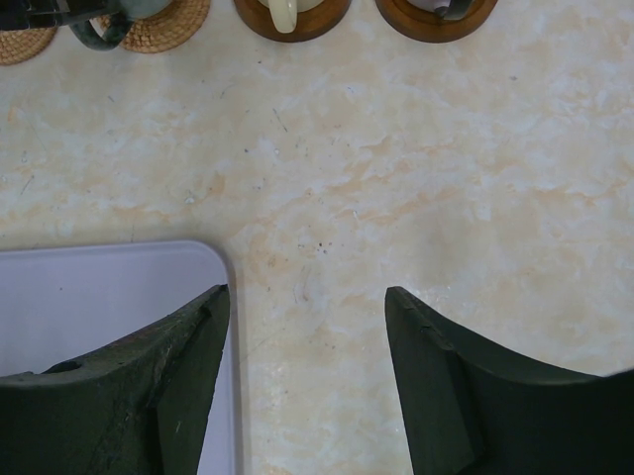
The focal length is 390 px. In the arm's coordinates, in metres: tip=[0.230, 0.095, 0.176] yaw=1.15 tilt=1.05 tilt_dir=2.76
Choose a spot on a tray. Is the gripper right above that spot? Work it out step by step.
Tray: pixel (99, 297)
Spot straight below the gripper: (322, 302)
Gap right in the image ~ -0.183 m
Gap up in the image ~ 0.002 m
Image right, in the arm's axes = (cos(yaw), sin(yaw)) = (cos(1.15), sin(1.15)) = (0.408, 0.913)
Image up, in the arm's axes = (-sin(yaw), cos(yaw)) = (-0.913, 0.408)
Move = gap right * image right + gap up * image up = -0.183 * (0.408, 0.913) + 0.002 * (-0.913, 0.408) = (-0.076, -0.166) m
Target = tip + move = (0.230, 0.095) + (-0.076, -0.166) = (0.154, -0.071) m
Length of the move = sqrt((-0.076)**2 + (-0.166)**2) = 0.183 m
Lined up (within 0.02 m)? 0.183 >= 0.02, so no
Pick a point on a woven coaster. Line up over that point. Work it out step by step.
Woven coaster: pixel (173, 25)
Spot straight below the gripper: (322, 302)
Gap right in the image ~ -0.133 m
Gap up in the image ~ 0.242 m
Image right, in the arm's axes = (cos(yaw), sin(yaw)) = (cos(1.15), sin(1.15)) = (0.408, 0.913)
Image up, in the arm's axes = (-sin(yaw), cos(yaw)) = (-0.913, 0.408)
Move = gap right * image right + gap up * image up = -0.133 * (0.408, 0.913) + 0.242 * (-0.913, 0.408) = (-0.275, -0.023) m
Target = tip + move = (0.230, 0.095) + (-0.275, -0.023) = (-0.045, 0.072) m
Length of the move = sqrt((-0.275)**2 + (-0.023)**2) = 0.276 m
Lined up already (within 0.02 m)? 0.276 >= 0.02, so no
